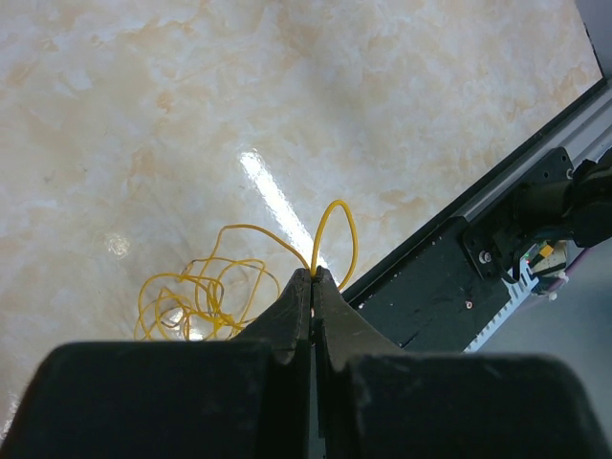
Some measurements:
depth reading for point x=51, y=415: 3cm
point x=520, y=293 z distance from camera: 42cm
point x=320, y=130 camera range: 33cm
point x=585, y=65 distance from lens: 48cm
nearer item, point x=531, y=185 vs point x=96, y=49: point x=96, y=49
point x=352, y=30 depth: 34cm
